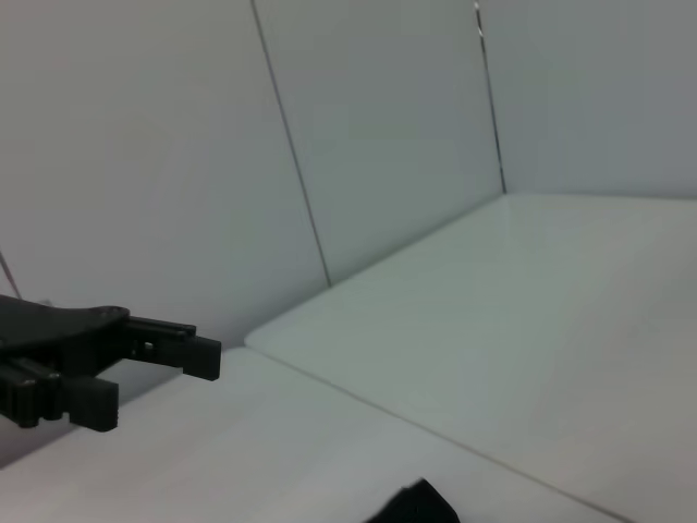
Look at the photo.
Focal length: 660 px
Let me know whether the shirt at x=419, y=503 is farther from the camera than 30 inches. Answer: No.
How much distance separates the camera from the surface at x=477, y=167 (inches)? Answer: 44.7
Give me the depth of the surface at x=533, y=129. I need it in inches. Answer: 42.6
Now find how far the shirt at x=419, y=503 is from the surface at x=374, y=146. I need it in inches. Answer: 24.2
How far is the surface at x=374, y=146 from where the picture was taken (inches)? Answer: 39.6
